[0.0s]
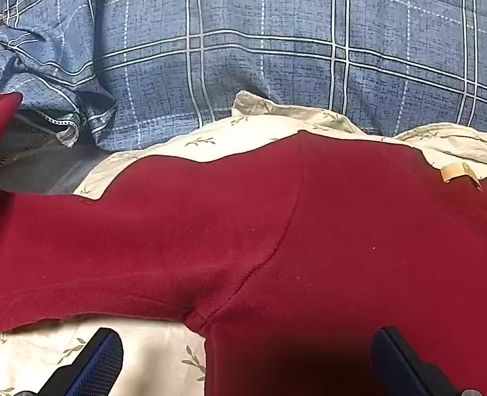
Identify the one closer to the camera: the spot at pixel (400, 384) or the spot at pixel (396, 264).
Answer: the spot at pixel (400, 384)
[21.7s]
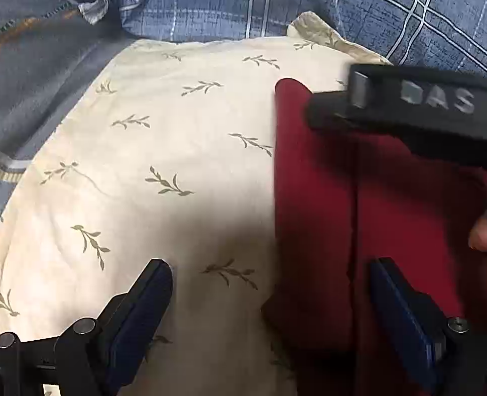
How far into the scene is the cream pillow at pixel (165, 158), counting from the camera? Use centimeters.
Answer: approx. 16.5 cm
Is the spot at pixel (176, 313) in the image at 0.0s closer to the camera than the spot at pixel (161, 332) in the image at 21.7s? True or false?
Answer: false
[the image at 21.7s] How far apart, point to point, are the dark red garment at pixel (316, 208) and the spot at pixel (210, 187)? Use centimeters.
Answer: approx. 5.5 cm
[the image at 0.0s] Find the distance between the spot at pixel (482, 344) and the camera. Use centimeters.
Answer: approx. 12.6 cm
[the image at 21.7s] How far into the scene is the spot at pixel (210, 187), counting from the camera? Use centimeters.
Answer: approx. 16.2 cm
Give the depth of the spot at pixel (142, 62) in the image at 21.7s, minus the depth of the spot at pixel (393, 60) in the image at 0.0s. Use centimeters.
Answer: -9.0 cm
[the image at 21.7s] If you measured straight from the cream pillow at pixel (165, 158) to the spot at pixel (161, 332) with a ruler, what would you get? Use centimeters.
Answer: approx. 9.1 cm
